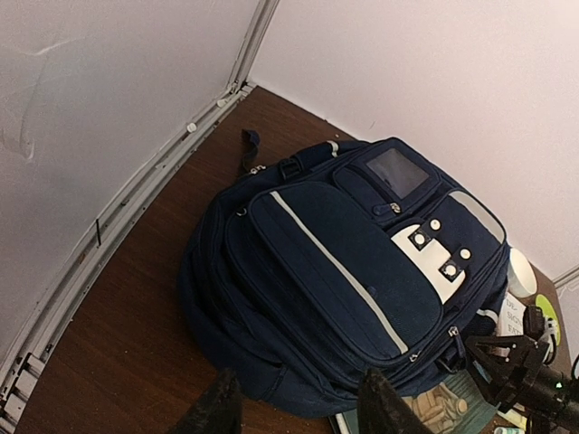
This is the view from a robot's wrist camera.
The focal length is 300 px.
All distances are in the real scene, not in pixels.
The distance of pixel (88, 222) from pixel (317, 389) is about 0.332 m.
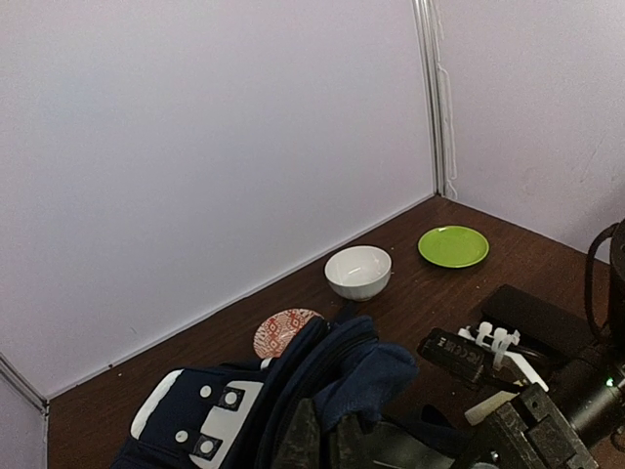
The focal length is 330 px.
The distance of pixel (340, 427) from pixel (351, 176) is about 0.710 m.
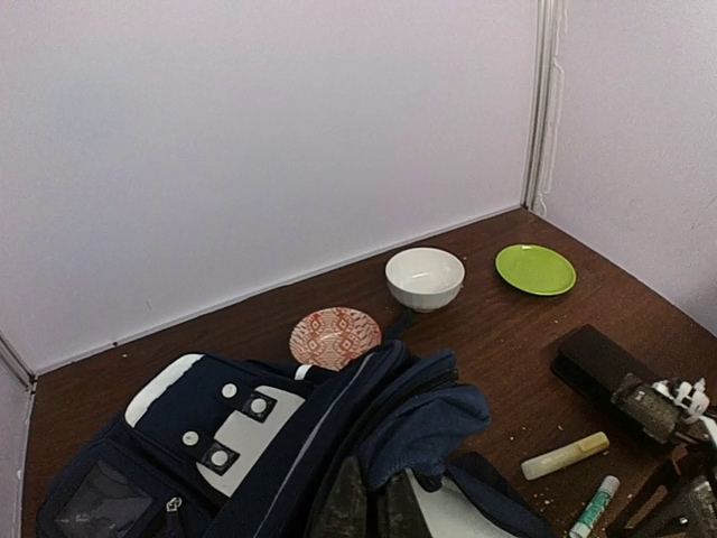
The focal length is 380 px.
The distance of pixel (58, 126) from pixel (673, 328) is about 1.014 m.
